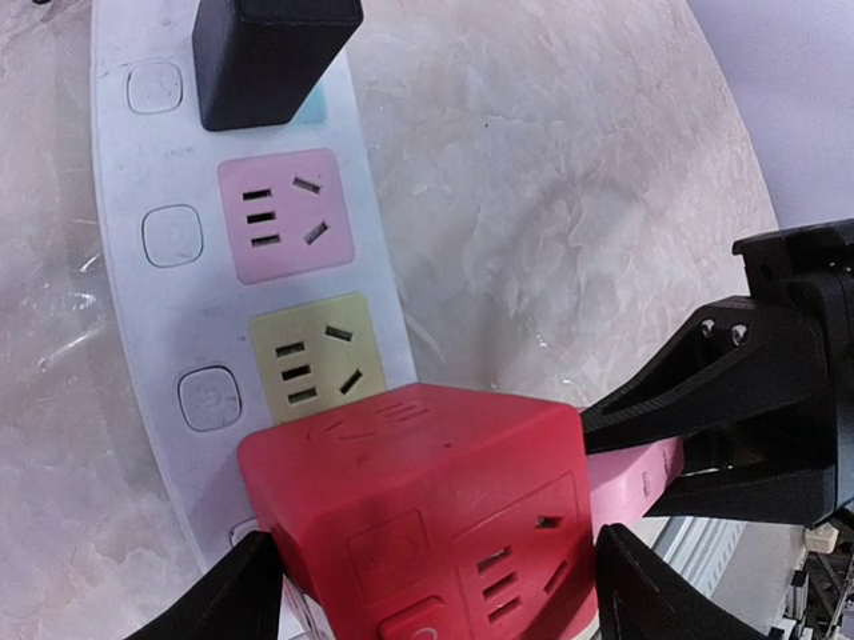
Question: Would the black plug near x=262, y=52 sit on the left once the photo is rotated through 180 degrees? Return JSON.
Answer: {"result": "no"}

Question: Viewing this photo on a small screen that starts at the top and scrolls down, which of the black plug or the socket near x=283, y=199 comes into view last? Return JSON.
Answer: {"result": "the socket"}

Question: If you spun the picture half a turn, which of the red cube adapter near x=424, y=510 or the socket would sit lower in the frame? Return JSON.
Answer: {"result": "the socket"}

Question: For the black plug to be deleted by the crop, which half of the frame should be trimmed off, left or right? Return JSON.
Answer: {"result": "left"}

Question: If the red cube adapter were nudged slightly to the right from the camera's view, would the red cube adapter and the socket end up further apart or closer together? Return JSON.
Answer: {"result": "further apart"}

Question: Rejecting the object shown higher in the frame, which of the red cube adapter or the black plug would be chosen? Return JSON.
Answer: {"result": "the red cube adapter"}

